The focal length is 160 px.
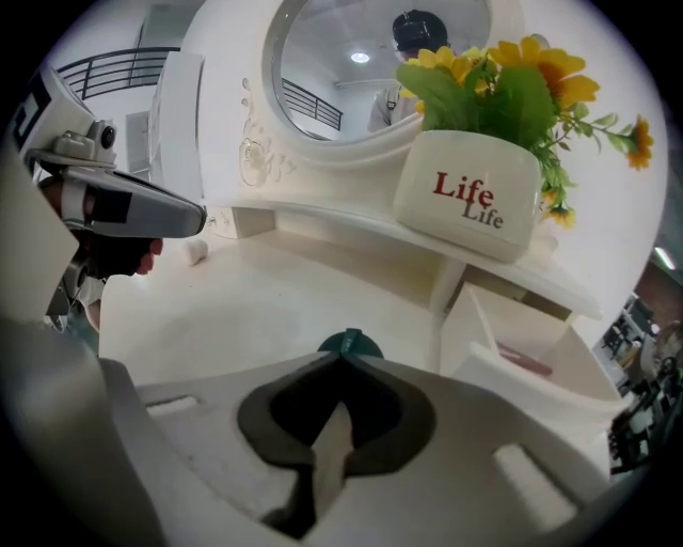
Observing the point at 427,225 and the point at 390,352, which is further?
the point at 390,352

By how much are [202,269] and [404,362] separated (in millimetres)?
306

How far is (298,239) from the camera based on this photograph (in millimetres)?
328

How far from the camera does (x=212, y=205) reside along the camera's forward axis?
0.288 meters

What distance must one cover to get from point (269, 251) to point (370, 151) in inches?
9.21

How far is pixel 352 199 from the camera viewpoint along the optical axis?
25.9 centimetres

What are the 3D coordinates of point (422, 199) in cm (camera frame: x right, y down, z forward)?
(5.6, -5.3, 10.2)

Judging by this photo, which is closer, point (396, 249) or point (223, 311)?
point (223, 311)

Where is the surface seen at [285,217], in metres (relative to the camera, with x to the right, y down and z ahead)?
(-0.140, -0.135, 0.361)

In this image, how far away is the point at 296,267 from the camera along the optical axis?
23.5 cm

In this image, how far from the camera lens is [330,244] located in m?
0.320

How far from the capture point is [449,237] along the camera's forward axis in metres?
0.098

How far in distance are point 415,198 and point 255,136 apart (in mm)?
430

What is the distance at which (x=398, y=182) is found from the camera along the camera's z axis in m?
0.212

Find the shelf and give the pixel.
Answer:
(363, 231)

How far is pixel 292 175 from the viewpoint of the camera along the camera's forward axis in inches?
11.87

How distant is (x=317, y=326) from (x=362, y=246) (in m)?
0.188

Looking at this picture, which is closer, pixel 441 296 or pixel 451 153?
pixel 451 153
